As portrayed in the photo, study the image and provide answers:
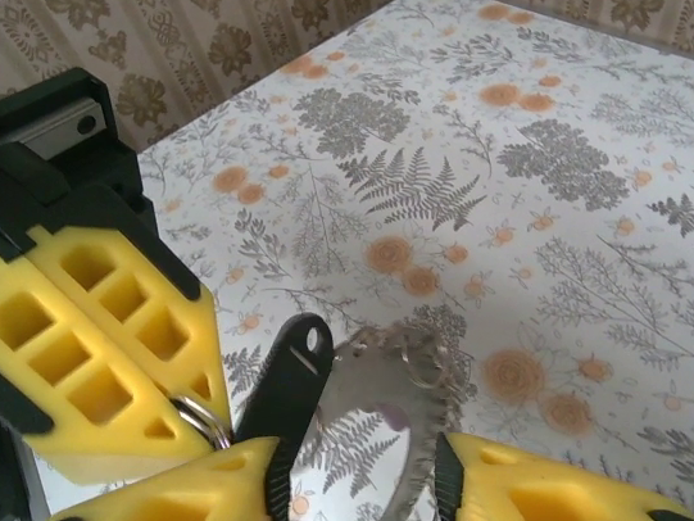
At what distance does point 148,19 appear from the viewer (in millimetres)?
624

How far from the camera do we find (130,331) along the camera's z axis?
0.381 feet

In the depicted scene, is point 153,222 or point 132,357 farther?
point 153,222

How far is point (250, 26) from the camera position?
27.79 inches

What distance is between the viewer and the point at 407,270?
420 mm

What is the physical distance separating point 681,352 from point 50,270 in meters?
0.365

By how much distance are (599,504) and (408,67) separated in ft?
1.999

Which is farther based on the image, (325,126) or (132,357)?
(325,126)

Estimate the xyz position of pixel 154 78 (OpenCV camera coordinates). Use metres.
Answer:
(-0.254, -0.240, 0.666)

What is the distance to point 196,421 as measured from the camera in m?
0.116

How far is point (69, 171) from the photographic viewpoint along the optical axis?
0.498 ft

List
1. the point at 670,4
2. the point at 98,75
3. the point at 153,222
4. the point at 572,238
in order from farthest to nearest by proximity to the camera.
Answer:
the point at 98,75
the point at 670,4
the point at 572,238
the point at 153,222

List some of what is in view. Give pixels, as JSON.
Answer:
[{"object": "toothed keyring", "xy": [423, 390]}]

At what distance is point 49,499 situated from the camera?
1.191 ft

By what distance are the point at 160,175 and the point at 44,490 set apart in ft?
1.134

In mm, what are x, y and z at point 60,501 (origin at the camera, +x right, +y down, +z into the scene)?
(-207, 174, 360)

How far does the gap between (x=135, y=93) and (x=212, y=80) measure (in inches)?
4.26

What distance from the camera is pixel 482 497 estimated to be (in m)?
0.067
